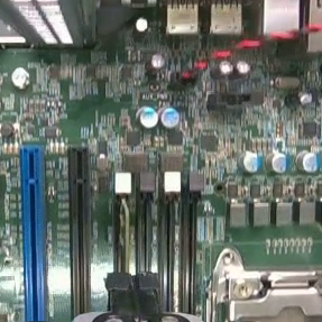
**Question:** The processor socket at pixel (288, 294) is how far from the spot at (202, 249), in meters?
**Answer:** 0.044

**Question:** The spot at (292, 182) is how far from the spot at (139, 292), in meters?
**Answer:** 0.106

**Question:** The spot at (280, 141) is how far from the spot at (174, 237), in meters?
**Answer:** 0.064

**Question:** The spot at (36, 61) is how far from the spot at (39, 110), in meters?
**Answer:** 0.022

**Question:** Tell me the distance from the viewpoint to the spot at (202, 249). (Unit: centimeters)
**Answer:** 20.8

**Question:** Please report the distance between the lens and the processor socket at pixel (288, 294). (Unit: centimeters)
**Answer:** 21.1

